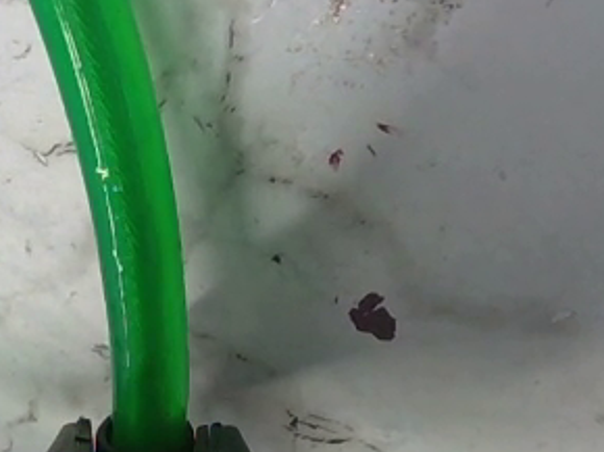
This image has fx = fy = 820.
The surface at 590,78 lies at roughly 10.7 cm from the camera.
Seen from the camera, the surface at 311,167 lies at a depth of 12.6 cm.
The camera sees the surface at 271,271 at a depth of 14.0 cm.
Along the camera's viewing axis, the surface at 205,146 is 13.0 cm out.
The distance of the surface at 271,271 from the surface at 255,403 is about 3.5 cm.
